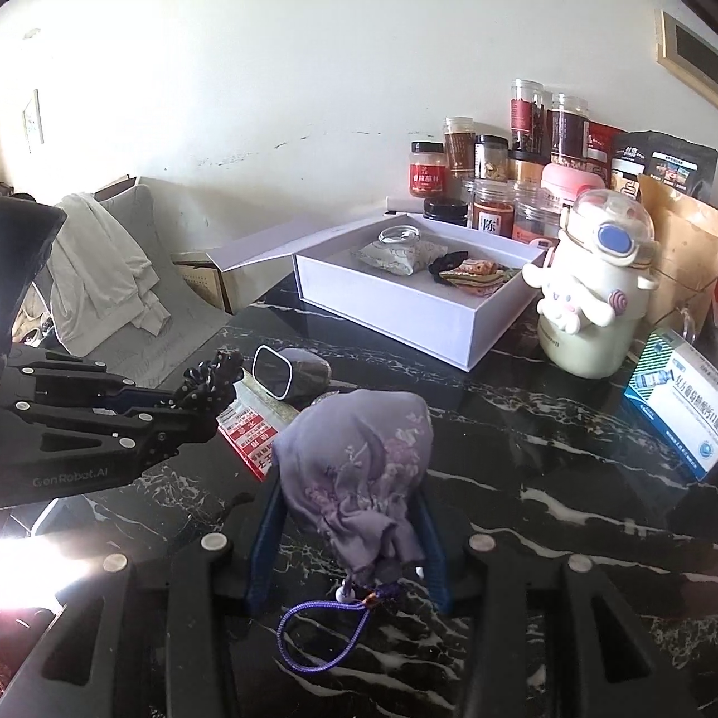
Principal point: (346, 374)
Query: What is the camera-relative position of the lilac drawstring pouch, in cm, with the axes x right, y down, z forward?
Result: (0.2, 2.1, 10.0)
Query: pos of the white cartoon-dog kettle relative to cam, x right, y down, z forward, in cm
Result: (19.2, -7.6, 20.1)
